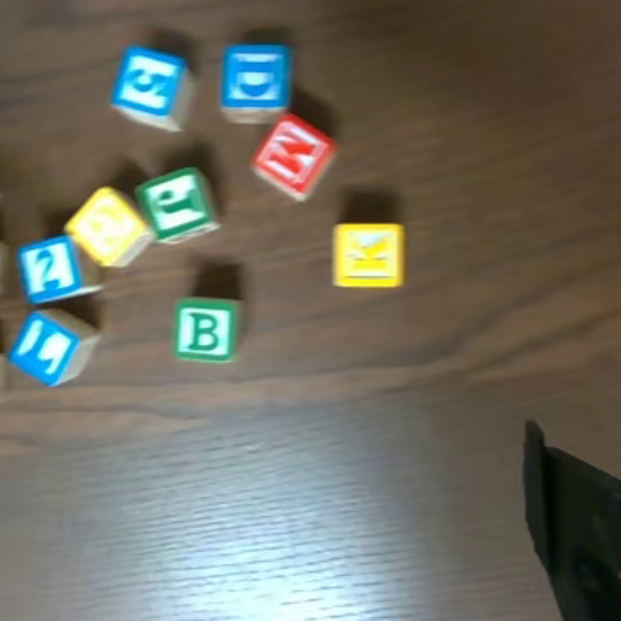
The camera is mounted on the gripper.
Question: What's the horizontal offset of the yellow cube at (370, 244) from the tool tip in this view?
1) left by 60 millimeters
2) right by 60 millimeters
Answer: 2)

Question: What distance along the pointing axis separates the jaws from the yellow cube at (370, 244)?
1) 187 millimeters
2) 351 millimeters
Answer: 1)

Question: Does the block at (54, 344) appear on the right-hand side relative to the gripper?
1) No
2) Yes
Answer: 1)

Question: Would moving the gripper 500 millimeters in its pointing direction leave it still before the block at (54, 344)?
1) No
2) Yes
Answer: 1)

